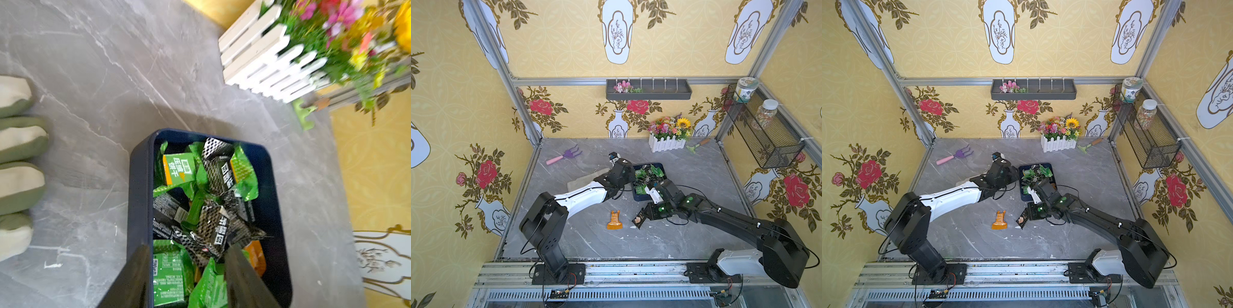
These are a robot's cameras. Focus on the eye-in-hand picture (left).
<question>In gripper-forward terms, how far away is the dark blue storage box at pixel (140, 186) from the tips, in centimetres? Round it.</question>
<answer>Still 10 cm.</answer>
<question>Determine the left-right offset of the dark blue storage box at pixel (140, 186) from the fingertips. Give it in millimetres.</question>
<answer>Just about 42 mm to the left.</answer>
